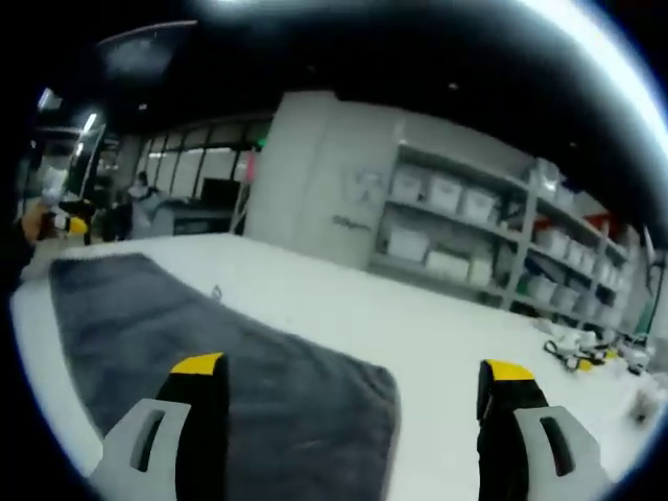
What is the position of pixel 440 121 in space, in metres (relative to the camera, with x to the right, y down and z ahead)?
(1.207, -1.795, 2.280)

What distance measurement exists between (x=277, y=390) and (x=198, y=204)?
9.450ft

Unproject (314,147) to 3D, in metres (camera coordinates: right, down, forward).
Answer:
(-0.414, -1.398, 2.487)

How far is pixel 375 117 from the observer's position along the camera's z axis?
2.438m

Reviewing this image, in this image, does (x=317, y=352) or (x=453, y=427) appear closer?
(x=453, y=427)

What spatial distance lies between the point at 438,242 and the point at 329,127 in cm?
201.9

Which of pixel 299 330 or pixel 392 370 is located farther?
pixel 299 330

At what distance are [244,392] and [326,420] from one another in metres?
0.096

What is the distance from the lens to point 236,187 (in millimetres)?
3092

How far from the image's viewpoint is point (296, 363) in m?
0.281

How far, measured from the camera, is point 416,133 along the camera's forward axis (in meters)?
2.381

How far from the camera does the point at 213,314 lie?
0.328 metres

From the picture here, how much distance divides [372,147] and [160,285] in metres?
2.700

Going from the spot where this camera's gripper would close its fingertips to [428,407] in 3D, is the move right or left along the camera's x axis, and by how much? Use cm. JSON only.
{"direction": "right", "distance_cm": 9.8}

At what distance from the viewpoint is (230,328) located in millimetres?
308

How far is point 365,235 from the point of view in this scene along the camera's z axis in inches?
102.93

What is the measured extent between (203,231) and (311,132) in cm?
180.3

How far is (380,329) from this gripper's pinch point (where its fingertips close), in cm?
34.8

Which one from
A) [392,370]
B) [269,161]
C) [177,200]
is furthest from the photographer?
[269,161]

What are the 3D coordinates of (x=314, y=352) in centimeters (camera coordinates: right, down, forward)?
(-5.1, 14.3, 31.9)

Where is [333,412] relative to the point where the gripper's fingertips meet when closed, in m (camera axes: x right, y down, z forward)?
(-0.028, 0.119, 0.081)

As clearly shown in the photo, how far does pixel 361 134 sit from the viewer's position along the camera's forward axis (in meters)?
2.498

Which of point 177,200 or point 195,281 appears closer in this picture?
point 195,281

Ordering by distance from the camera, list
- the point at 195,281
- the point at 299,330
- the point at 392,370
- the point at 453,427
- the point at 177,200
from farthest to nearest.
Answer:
the point at 177,200 > the point at 195,281 > the point at 299,330 > the point at 392,370 > the point at 453,427

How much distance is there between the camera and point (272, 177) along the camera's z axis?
257.8 cm

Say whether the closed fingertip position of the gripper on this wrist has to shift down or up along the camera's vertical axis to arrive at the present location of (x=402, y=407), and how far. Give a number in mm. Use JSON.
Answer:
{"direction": "down", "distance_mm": 136}

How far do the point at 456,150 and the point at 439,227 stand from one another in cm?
103.4
